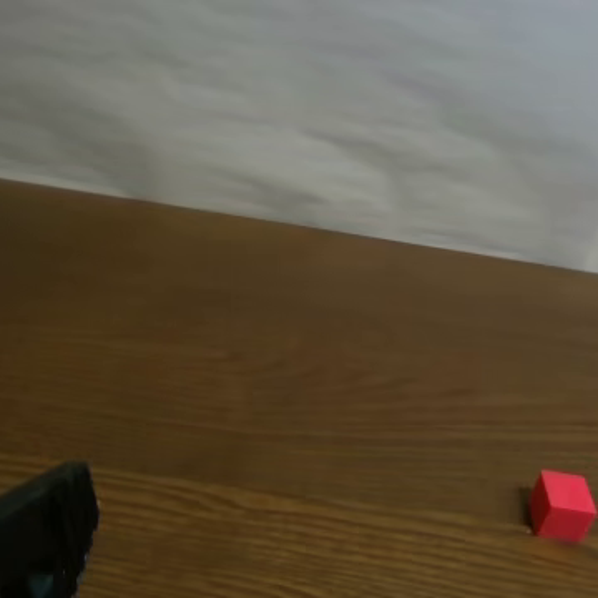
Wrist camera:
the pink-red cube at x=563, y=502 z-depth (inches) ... 11.7
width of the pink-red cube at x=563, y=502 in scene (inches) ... 1.5
